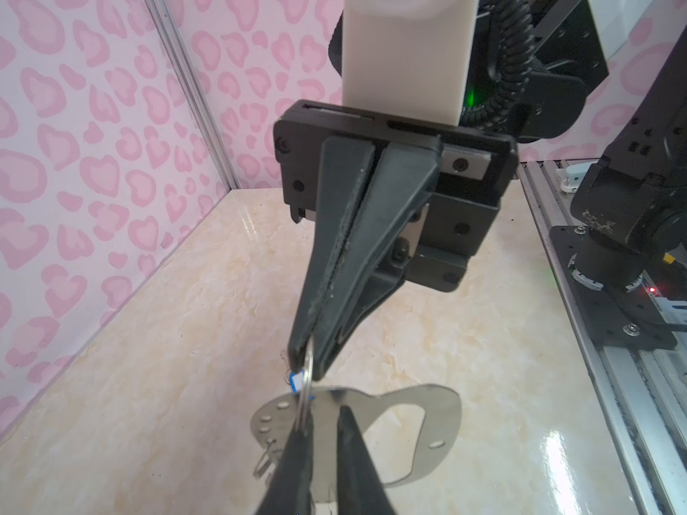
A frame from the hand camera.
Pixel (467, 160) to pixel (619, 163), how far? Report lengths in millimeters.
297 millimeters
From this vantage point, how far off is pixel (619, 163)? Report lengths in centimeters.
31.0 centimeters
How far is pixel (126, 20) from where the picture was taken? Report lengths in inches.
21.0 inches
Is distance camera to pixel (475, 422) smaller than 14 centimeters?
no
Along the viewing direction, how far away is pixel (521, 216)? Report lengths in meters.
0.529 meters
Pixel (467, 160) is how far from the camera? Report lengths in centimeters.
12.2 centimeters
